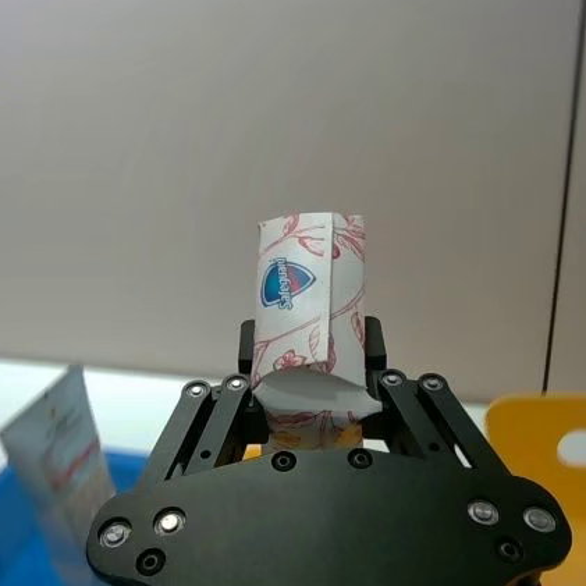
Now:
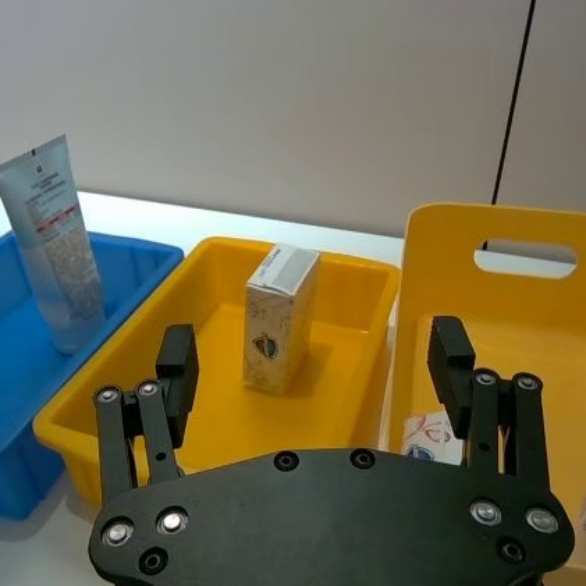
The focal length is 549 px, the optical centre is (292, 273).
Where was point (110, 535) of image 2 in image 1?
on the gripper
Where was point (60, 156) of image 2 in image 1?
[75, 387]
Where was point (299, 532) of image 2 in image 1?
on the gripper
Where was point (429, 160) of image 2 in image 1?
[478, 328]
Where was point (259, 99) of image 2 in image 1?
hidden
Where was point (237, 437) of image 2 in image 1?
out of view
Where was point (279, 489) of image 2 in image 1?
on the gripper
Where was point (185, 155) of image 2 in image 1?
[205, 331]
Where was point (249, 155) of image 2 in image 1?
hidden
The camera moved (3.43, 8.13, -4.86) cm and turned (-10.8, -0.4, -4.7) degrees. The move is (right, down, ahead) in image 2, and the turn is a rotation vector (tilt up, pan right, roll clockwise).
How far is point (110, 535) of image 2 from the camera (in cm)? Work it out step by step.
Match in image 1: it moves with the camera, so can't triangulate
Depth by eye: about 10.7 cm
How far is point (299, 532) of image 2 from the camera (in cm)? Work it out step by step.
Match in image 1: it moves with the camera, so can't triangulate
Depth by eye: about 10.4 cm
